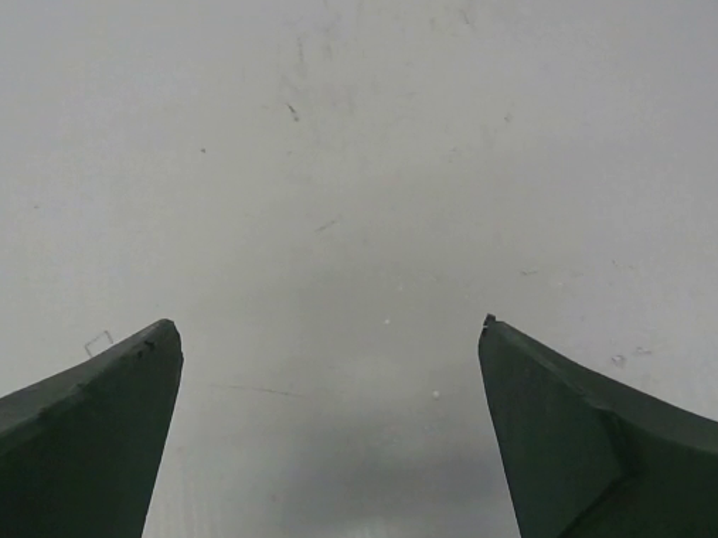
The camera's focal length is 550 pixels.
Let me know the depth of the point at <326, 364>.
About 0.231 m
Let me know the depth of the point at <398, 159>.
About 0.260 m
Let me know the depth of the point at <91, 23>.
About 0.337 m
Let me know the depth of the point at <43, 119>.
About 0.315 m
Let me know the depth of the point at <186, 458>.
About 0.227 m
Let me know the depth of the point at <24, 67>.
About 0.335 m
